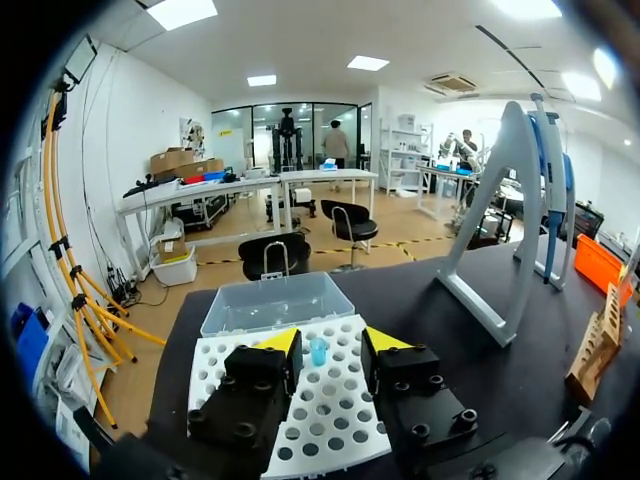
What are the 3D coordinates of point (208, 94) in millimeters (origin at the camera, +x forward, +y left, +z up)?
(3266, 2788, 3573)

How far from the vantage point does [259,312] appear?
22.4 centimetres

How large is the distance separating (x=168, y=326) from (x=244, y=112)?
5.389 metres

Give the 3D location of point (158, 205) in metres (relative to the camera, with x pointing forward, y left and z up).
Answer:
(1.253, 1.366, 0.357)

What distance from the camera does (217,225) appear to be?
2.752 meters

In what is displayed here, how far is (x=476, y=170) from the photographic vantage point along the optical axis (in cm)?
224.1

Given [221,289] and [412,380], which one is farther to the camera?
[221,289]

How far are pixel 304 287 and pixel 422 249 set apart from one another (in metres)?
2.071

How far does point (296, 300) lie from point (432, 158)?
520.5 centimetres

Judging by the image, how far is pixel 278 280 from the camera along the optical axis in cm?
24.4

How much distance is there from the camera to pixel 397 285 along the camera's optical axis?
301 mm

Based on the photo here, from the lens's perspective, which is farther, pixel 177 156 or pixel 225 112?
pixel 225 112

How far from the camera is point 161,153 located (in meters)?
1.805

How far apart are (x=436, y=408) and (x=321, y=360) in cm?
8.1

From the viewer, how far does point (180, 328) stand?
0.208 meters

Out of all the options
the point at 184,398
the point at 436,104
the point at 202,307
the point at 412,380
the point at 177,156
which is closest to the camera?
the point at 412,380

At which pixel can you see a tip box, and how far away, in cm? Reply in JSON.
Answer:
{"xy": [335, 410], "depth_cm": 9.3}

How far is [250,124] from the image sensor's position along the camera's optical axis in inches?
178.81
